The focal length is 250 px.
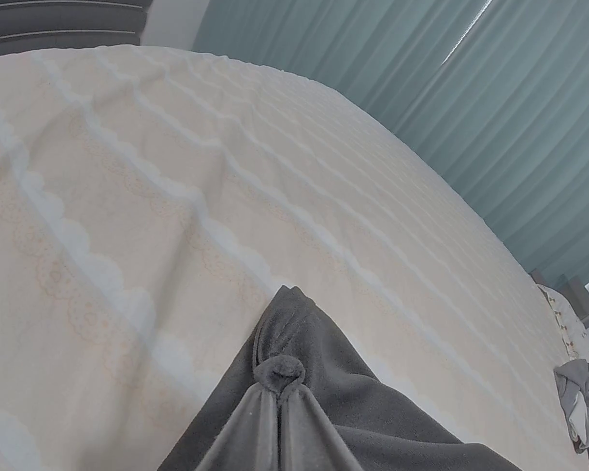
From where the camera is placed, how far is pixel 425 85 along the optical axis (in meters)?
1.20

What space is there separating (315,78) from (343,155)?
4.496 ft

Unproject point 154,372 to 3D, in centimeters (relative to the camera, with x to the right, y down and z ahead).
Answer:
(-6.0, 5.8, 8.8)

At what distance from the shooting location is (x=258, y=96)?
419 millimetres

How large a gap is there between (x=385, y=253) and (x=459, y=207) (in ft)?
2.38

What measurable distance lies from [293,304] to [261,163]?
16.2 centimetres

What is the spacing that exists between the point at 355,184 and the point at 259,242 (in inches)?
8.71

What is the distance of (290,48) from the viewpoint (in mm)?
1449

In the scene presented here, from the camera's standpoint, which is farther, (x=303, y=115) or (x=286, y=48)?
(x=286, y=48)

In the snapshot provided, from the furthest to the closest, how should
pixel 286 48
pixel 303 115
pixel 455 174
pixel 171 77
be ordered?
pixel 286 48
pixel 455 174
pixel 303 115
pixel 171 77

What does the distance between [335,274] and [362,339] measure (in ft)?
0.18

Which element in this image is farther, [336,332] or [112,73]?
[112,73]

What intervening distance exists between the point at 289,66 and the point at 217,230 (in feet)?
5.76

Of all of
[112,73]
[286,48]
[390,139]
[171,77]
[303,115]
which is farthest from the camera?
[286,48]

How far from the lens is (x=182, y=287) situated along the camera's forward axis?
12.2 centimetres

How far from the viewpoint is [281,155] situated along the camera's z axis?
0.29 metres

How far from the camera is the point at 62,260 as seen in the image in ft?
0.30

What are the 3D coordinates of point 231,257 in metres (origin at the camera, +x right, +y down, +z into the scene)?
(-0.040, 0.013, 0.153)

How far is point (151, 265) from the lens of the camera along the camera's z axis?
4.64 inches

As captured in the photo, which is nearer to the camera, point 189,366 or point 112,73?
point 189,366

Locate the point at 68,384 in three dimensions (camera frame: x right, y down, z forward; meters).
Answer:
(-0.087, 0.056, 0.064)

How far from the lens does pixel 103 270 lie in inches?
4.02

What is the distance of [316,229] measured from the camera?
0.22 m
